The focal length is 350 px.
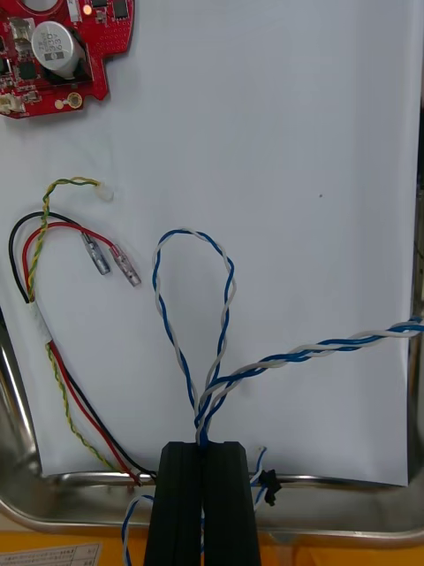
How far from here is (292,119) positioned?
144 millimetres

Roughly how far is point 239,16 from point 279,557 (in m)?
0.296

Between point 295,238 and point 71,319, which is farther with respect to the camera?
point 71,319

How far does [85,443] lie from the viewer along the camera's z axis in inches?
8.25

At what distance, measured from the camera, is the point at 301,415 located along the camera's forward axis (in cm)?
18.5

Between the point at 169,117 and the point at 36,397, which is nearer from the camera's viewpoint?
the point at 169,117

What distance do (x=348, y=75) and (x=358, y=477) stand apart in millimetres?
195

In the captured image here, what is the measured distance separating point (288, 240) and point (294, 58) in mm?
73

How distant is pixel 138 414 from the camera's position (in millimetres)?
199

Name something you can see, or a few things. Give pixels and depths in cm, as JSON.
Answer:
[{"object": "round red circuit board", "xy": [53, 53], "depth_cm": 12.7}, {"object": "metal tray", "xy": [353, 508], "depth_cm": 17.8}]

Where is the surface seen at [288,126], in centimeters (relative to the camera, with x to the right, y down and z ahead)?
(3.5, -6.5, 14.5)

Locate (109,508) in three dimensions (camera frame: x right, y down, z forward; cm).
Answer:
(-5.4, 12.9, 19.7)

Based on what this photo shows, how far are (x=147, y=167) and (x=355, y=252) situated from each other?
10.2cm

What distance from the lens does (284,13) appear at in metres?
0.133

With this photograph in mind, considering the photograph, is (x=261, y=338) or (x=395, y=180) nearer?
(x=395, y=180)

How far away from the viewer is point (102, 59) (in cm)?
14.3

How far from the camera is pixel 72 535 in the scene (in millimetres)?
197

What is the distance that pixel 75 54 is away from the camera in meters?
0.130
